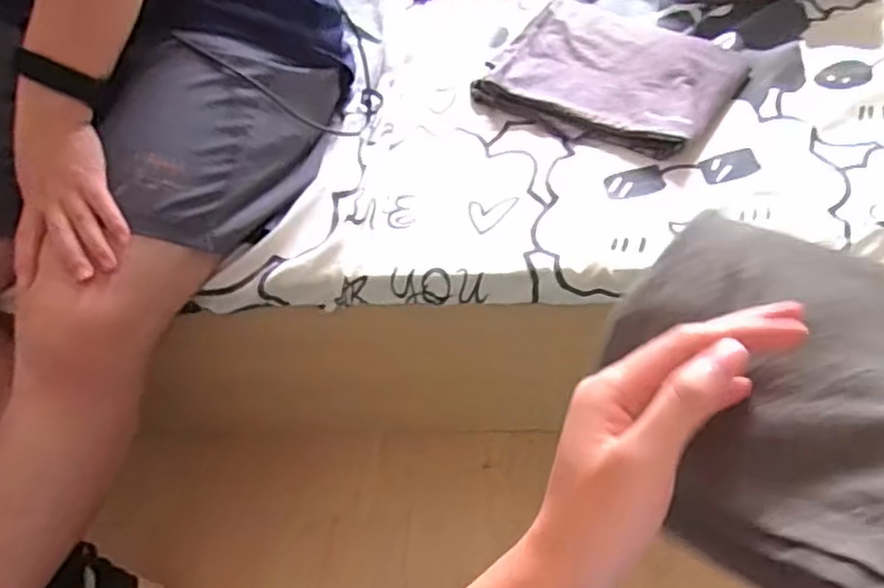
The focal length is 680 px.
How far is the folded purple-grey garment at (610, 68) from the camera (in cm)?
83.2
